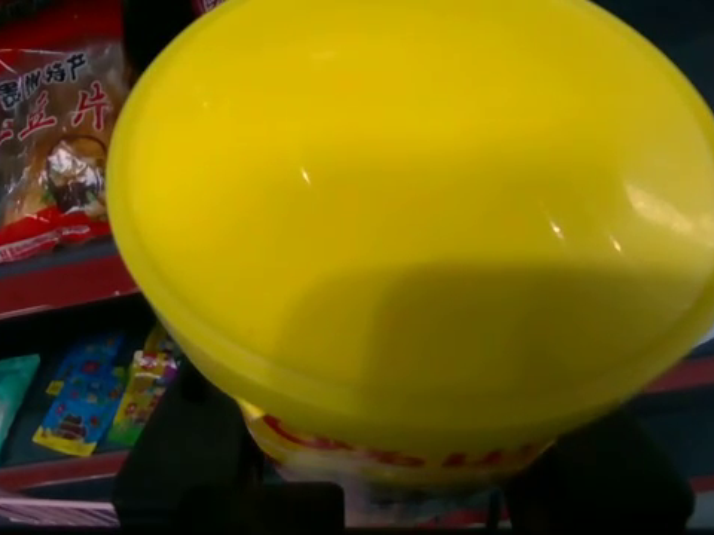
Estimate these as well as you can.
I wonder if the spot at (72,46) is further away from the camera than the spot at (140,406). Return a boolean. False
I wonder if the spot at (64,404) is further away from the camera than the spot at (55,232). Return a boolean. True
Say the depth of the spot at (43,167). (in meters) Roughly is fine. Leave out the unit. 0.46
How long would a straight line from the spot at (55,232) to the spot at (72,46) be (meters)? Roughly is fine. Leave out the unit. 0.20
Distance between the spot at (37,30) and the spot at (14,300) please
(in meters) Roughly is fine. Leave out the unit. 0.29
